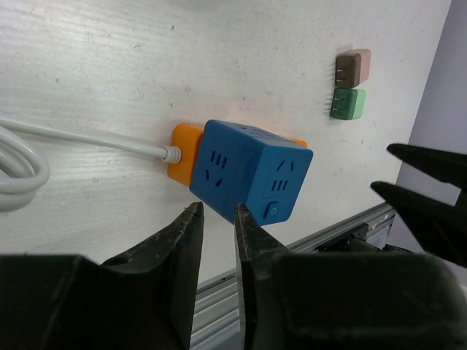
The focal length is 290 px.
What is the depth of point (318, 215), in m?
0.470
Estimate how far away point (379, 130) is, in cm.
53.8
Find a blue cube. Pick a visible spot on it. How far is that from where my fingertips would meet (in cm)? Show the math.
Where the fingertips would meet: at (217, 210), depth ≈ 14.9 cm
Blue cube: at (246, 165), depth ≈ 18.1 cm
Forward = object depth - fingertip depth = 18.1 - 14.9 = 3.2 cm
Right of the fingertips ≈ 1.7 cm
Down from the fingertips ≈ -2.4 cm
Total distance = √(forward² + right² + down²) = √(3.2² + 1.7² + (-2.4)²) = 4.3 cm
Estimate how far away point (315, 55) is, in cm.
33.4
